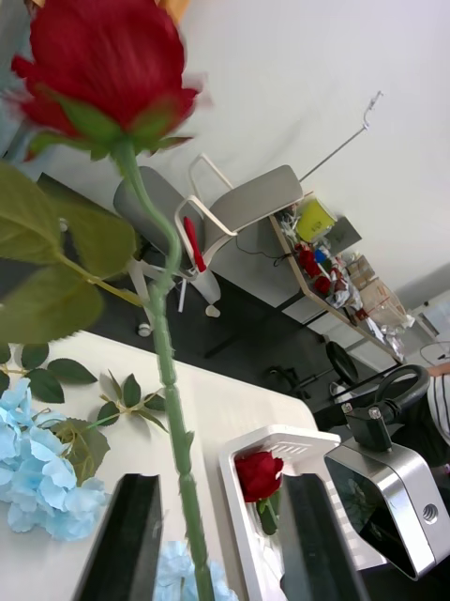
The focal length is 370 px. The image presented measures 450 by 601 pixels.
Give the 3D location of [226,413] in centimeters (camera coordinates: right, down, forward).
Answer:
(0.7, 22.0, 71.5)

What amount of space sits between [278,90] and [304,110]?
0.19 meters

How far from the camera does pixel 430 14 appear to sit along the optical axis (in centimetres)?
170.5

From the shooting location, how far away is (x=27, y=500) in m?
0.34

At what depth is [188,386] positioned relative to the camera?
0.68 meters

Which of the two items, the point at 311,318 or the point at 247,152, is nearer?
the point at 247,152

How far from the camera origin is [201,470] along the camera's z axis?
580 millimetres

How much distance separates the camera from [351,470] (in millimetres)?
155

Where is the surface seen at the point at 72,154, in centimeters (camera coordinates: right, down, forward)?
(-76.2, -74.2, 185.3)

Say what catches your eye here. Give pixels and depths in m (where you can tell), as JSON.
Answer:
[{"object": "chair", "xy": [226, 201], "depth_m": 1.773}, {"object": "red flower", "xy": [98, 56]}]

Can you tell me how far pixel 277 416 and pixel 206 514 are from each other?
0.36 meters

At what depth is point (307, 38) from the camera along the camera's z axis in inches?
66.39

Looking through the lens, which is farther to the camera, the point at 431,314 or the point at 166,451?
the point at 431,314

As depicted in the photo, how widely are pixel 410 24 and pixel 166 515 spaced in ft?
7.33

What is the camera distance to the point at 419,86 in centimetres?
196.9

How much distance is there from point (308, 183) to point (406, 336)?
2367mm

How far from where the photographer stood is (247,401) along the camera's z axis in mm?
800

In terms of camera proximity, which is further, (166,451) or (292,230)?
(292,230)
